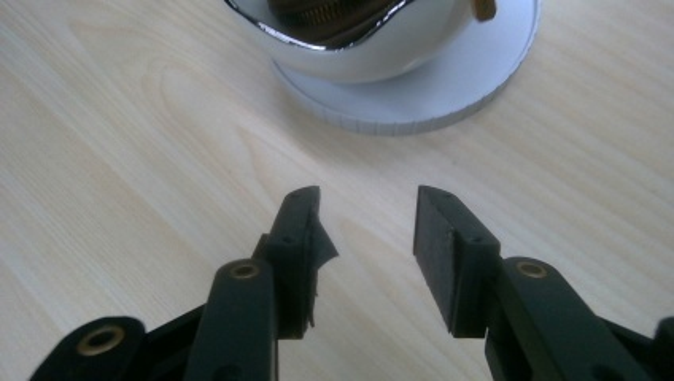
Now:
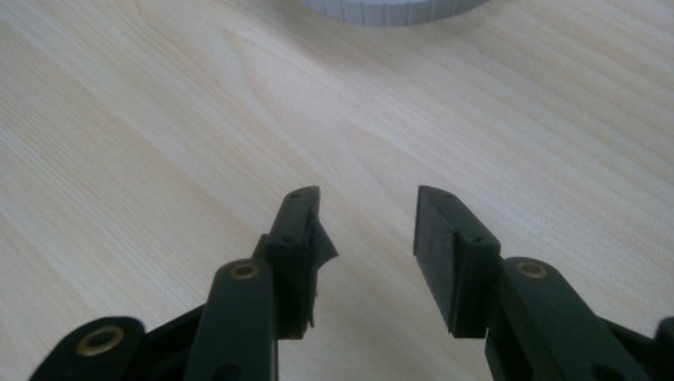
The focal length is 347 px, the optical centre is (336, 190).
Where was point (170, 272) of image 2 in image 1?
hidden
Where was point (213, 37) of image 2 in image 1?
[229, 132]
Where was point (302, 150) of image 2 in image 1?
hidden
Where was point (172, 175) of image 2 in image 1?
[184, 253]
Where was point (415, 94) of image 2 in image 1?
[399, 195]
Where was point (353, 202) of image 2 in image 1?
[344, 286]
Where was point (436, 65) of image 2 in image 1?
[417, 172]
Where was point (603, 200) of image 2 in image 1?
hidden
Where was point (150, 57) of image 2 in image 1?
[171, 146]
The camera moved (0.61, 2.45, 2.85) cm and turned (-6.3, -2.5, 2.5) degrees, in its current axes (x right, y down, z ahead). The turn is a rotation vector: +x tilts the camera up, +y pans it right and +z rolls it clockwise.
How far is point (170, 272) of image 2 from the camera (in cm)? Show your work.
In image 1: hidden, so can't triangulate
Depth: about 16.2 cm
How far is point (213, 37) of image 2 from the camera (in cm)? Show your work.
In image 1: (229, 132)
Lens distortion: small
Corrected for the turn = (229, 132) rotated by (6.3, 2.5, -2.5) degrees = (240, 97)
Parallax in y = 97 - 37 = 60 px
Pixels from centre = 97 - 190 = -93 px
Depth = (focal length * move down - pixels from centre * move ahead) / parallax = (347 * 2.45 - (-93) * 2.85) / 60 = (850.15 - (-265.05)) / 60 = 1115.2 / 60 = 18.6 cm
